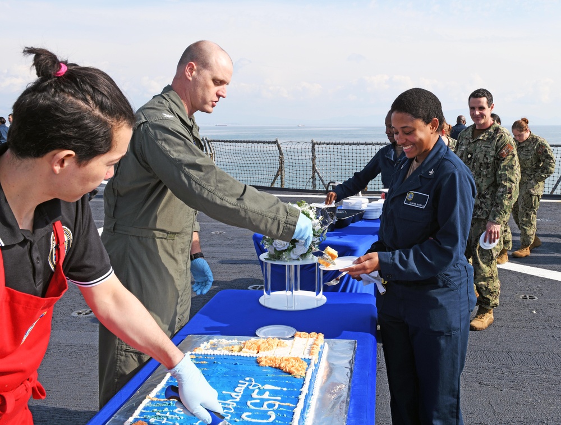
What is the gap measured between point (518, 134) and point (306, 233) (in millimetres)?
6393

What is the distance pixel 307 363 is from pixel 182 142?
3.07 feet

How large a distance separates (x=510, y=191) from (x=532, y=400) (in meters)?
1.63

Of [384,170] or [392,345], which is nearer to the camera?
[392,345]

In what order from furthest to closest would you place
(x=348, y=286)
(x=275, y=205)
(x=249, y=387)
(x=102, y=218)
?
(x=102, y=218) → (x=348, y=286) → (x=275, y=205) → (x=249, y=387)

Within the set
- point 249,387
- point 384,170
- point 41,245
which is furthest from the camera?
point 384,170

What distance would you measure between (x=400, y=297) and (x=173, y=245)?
3.41ft

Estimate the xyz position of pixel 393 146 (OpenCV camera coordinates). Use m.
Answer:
(1.07, -0.62, 4.69)

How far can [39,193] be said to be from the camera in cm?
117

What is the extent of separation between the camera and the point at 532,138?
720cm

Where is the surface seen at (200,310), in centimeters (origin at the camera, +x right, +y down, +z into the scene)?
(-38, 47, 236)

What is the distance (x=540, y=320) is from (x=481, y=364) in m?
1.24

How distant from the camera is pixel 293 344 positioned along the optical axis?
1.87 m

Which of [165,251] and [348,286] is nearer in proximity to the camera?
[165,251]

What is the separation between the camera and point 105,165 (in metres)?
1.18

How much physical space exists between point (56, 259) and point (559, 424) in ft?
9.93

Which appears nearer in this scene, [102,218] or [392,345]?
[392,345]

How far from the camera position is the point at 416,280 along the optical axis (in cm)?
219

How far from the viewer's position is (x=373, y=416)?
149 centimetres

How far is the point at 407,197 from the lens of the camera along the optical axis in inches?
86.9

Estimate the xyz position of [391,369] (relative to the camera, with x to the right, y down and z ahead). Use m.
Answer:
(0.53, 0.75, 2.37)

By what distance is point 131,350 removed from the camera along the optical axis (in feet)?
6.63

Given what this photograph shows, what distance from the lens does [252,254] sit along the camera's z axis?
281 inches
